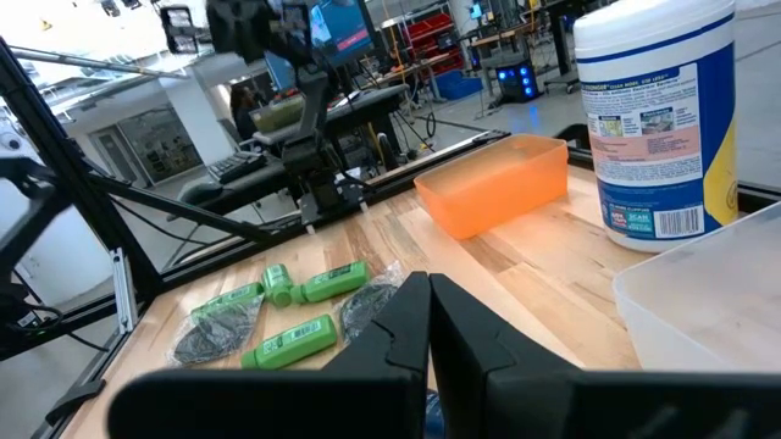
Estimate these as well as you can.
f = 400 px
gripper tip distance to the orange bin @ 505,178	39.0 centimetres
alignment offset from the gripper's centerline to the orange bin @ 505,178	right by 12.5 centimetres, down by 6.2 centimetres
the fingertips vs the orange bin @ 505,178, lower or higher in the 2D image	lower
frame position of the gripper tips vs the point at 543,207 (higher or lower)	lower
